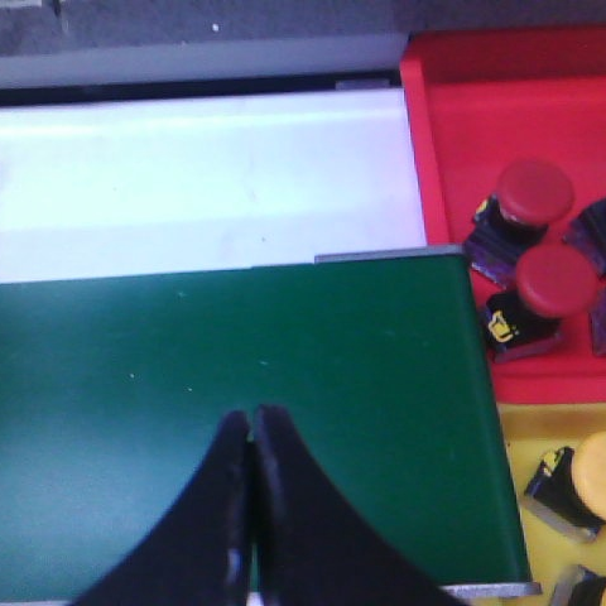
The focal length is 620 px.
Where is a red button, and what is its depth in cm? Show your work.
Pixel: (558, 283)
Endpoints: (557, 244), (557, 317)
Size in pixels = 317 - 244 = 73 px
Actual size ~ 3.6 cm
Distance = focal length * actual size / size in pixels = 620 * 3.6 / 73 = 30.6 cm
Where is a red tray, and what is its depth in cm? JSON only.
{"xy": [563, 95], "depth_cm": 42.8}
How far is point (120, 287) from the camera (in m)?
0.31
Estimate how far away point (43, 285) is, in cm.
31.7
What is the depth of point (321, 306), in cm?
30.4
